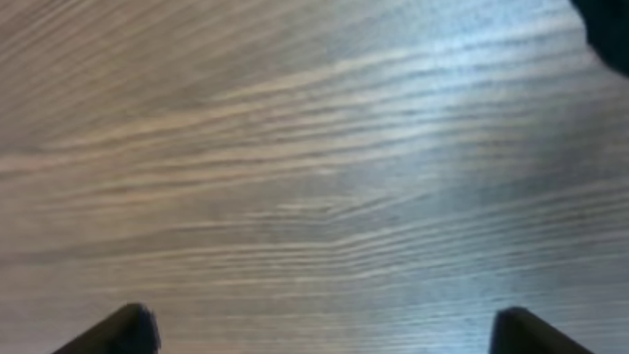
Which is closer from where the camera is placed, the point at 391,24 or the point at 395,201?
the point at 391,24

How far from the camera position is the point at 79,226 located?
35.2cm

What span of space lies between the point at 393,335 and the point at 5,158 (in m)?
0.294

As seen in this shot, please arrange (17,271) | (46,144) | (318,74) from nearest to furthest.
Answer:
(318,74) < (46,144) < (17,271)

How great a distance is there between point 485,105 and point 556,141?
35 millimetres

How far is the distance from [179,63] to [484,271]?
7.89 inches

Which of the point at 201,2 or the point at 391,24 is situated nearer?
the point at 391,24

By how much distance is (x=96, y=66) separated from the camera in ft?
1.028

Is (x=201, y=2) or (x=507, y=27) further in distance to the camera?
(x=201, y=2)

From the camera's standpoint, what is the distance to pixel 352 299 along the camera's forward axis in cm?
28.5

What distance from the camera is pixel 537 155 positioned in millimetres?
230

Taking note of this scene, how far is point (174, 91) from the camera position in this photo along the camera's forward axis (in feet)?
0.971

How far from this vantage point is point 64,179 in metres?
0.346

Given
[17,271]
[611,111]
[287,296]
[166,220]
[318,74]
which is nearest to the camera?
[611,111]

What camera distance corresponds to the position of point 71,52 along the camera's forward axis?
319 mm

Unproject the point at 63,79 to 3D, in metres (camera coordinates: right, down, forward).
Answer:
(-0.162, -0.063, 0.326)

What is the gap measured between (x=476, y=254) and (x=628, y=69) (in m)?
0.107

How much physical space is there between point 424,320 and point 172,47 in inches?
8.09

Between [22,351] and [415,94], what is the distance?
14.47 inches

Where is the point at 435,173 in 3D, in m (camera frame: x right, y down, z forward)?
(0.060, -0.002, 0.249)

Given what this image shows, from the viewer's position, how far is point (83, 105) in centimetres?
32.5

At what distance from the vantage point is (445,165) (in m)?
0.247

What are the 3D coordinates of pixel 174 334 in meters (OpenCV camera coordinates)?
(-0.092, 0.103, 0.341)
